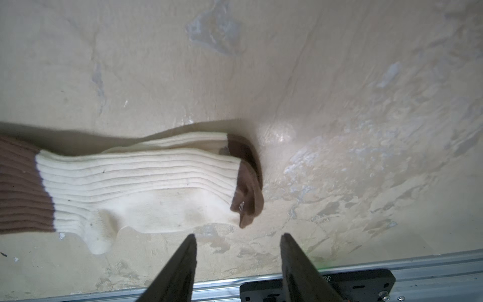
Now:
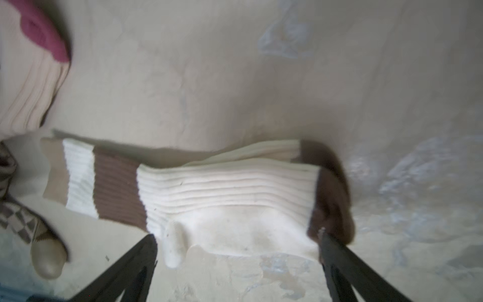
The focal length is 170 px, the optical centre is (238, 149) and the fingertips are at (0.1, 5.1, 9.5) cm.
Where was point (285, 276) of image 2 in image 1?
[214, 238]
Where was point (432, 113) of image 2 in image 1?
[319, 119]
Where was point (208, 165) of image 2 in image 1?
[135, 153]
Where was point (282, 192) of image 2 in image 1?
[211, 178]
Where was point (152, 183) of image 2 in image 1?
[62, 173]
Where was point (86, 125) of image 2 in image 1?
out of view
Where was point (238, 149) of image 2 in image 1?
[169, 137]
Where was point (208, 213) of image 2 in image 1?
[138, 197]
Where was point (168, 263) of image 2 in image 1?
[96, 250]
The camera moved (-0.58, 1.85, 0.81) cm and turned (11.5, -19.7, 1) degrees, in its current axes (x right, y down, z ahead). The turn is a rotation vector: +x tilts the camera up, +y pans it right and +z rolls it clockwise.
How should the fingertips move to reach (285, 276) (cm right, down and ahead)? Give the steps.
Same point in image 1: (214, 238)
Lens distortion: small
Corrected for the turn = (214, 238) rotated by (-11.5, 19.7, -1) degrees = (276, 289)
Disparity in y = 289 − 276 = 13 px
Pixels from centre = 289 − 149 = 140 px
Depth = (focal length × move down − pixels from centre × move ahead) / disparity = (170 × 1.85 − 140 × 0.81) / 13 = (314.5 − 113.4) / 13 = 201.1 / 13 = 15.5 cm
Right of the camera ≈ 4.3 cm
Down from the camera ≈ 10.8 cm
Offset = (right, down, depth) − fingertips = (4.3, 10.8, 15.5) − (0.1, 5.1, 9.5) = (4.2, 5.7, 6.0) cm
Would closing now pinch that exact spot? no
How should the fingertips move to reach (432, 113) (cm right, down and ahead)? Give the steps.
Same point in image 1: (319, 119)
Lens distortion: small
Corrected for the turn = (319, 119) rotated by (-11.5, 19.7, -1) degrees = (406, 148)
Disparity in y = 148 − 113 = 35 px
Pixels from centre = 148 − 149 = -1 px
Depth = (focal length × move down − pixels from centre × move ahead) / disparity = (170 × 1.85 − (-1) × 0.81) / 35 = (314.5 − (-0.81)) / 35 = 315.31 / 35 = 9.0 cm
Right of the camera = (x − centre x) × depth / focal length = (432 − 238) × 9.0 / 170 = 10.3 cm
Down from the camera = (y − centre y) × depth / focal length = (113 − 149) × 9.0 / 170 = -1.9 cm
Offset = (right, down, depth) − fingertips = (10.3, -1.9, 9.0) − (0.1, 5.1, 9.5) = (10.2, -7.0, -0.5) cm
Would closing now pinch that exact spot? no
